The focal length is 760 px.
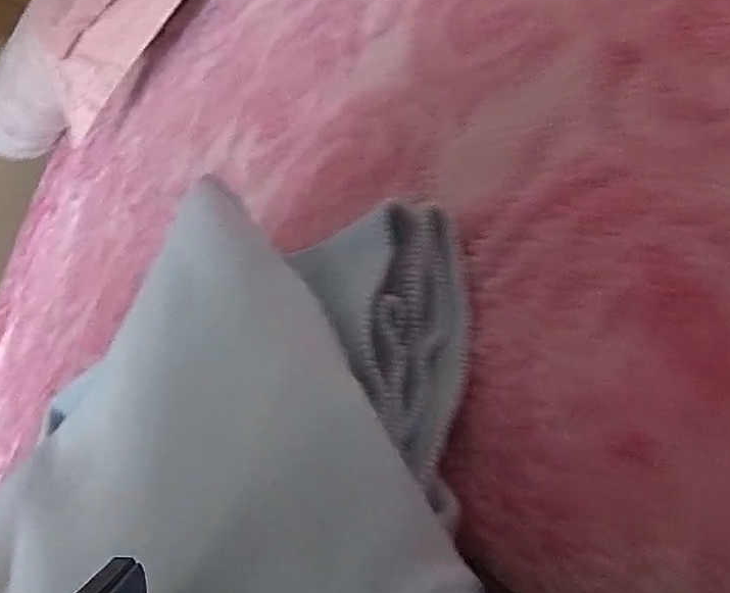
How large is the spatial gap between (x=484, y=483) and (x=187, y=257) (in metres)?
0.10

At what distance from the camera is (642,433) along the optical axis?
13.3cm

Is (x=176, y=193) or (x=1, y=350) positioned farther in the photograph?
(x=1, y=350)

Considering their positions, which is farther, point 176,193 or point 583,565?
point 176,193

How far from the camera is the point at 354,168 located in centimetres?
29.0

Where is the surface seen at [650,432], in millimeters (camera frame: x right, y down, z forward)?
(53, 24, 132)

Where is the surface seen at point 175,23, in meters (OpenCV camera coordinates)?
(-0.190, -0.288, 0.742)

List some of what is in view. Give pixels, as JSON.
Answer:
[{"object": "garment", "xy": [244, 459]}]

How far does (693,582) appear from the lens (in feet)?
0.36

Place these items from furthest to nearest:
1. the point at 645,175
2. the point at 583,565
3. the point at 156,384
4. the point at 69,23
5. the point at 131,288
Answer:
the point at 69,23 > the point at 131,288 > the point at 156,384 > the point at 645,175 > the point at 583,565

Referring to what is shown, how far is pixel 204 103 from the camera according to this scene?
0.53m

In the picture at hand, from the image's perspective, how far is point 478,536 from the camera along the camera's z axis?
0.15 metres

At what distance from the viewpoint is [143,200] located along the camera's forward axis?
1.808 feet

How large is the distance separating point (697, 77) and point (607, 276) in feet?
0.18

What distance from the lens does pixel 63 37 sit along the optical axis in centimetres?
68.5

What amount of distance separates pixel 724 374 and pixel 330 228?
0.592 ft

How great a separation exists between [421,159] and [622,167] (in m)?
0.09

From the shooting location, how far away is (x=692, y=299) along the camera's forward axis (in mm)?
138
